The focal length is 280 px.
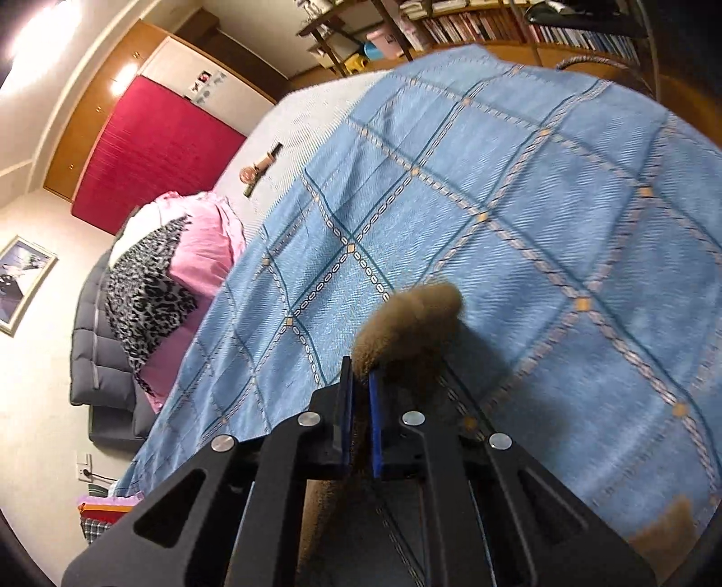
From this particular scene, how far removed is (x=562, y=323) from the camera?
169mm

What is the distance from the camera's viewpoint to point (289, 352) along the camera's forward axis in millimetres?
376

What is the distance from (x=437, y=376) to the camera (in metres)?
0.222

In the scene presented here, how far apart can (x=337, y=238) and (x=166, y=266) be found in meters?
0.803

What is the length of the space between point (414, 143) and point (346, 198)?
125 mm

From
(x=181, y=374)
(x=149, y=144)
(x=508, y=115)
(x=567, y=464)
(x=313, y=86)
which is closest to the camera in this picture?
(x=567, y=464)

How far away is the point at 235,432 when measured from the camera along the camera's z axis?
0.408 meters

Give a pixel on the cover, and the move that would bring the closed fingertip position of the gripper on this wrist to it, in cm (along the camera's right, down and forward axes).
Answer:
(518,225), offset (14.4, -9.9, 8.4)

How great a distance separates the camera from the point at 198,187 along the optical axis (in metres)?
2.643

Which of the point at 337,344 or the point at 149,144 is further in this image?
the point at 149,144

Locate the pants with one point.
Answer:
(406,324)

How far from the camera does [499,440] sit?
6.9cm

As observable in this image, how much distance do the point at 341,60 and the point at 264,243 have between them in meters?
3.008

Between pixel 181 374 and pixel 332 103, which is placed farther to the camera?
pixel 332 103

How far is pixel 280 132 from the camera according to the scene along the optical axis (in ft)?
4.544

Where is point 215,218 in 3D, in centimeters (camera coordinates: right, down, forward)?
(-77.7, -42.2, 133.1)

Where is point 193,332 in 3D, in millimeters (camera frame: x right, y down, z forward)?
(-607, 136, 895)

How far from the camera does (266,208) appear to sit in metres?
1.052

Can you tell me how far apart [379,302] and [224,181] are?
6.841 ft
